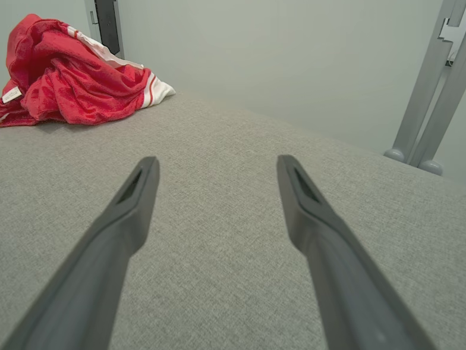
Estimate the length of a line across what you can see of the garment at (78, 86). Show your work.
Physical size ≈ 20.9 cm
Edges: (7, 68), (150, 105)
Apparent size = √((150 - 7)² + (105 - 68)²) = 148 px
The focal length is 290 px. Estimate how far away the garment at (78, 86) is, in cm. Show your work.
Depth = focal length · physical size / apparent size = 290 · 20.9 / 148 = 41.0 cm
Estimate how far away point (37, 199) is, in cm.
27.9
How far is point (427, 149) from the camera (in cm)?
57.9
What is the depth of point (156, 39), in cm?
100.4
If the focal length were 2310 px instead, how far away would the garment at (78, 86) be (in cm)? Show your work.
Depth = focal length · physical size / apparent size = 2310 · 20.9 / 148 = 326.2 cm
